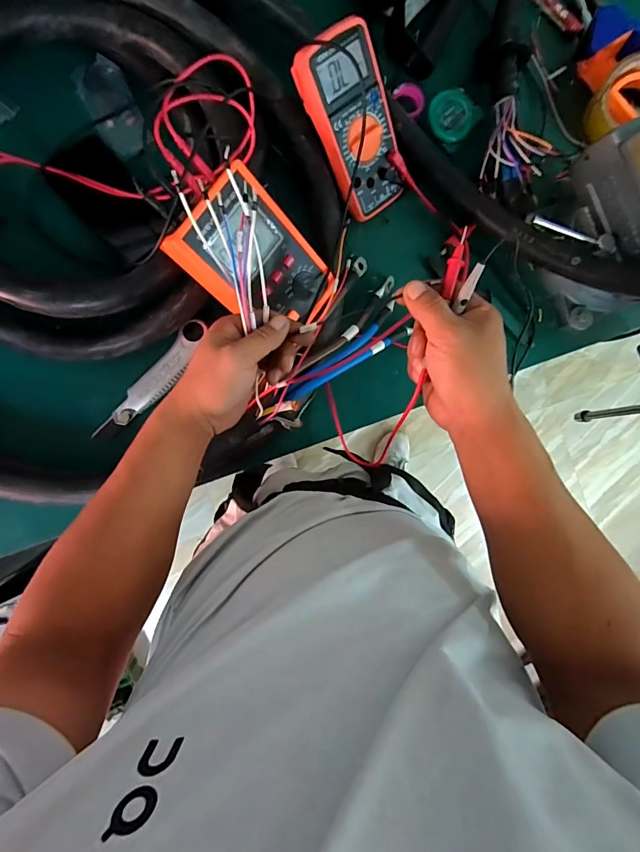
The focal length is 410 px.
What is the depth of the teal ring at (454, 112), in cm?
50.2
